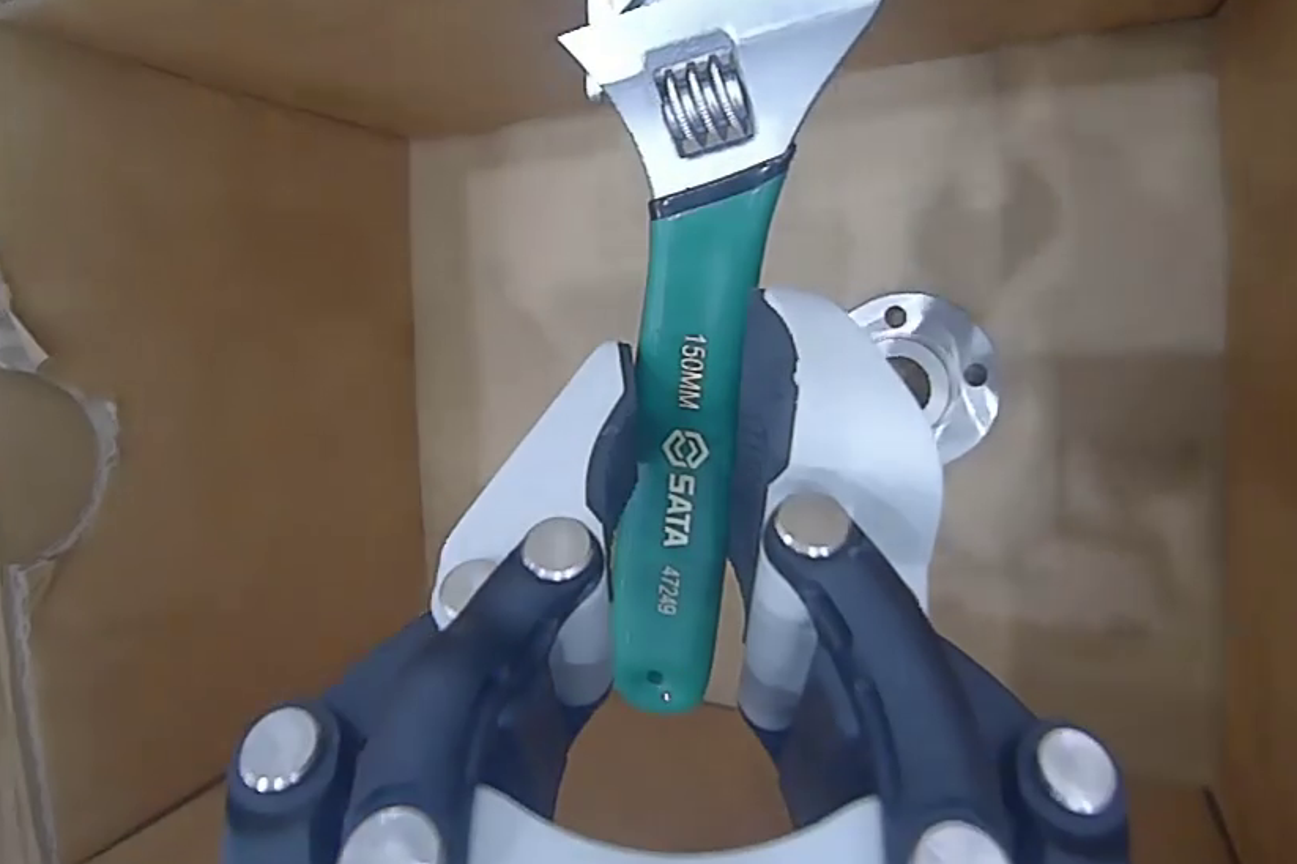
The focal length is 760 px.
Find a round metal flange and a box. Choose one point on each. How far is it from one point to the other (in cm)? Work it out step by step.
Round metal flange: at (935, 347), depth ≈ 23.7 cm
Box: at (144, 300), depth ≈ 20.8 cm
Offset in the image plane ≈ 22.9 cm
Depth offset = 23.7 - 20.8 = 2.9 cm
Straight-line distance = √(offset in the image plane² + depth offset²) = √(22.9² + 2.9²) = 23.1 cm
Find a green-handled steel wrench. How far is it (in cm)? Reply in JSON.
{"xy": [711, 74], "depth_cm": 11.1}
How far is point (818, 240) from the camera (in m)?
0.254
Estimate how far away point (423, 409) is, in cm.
31.9
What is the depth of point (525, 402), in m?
0.303
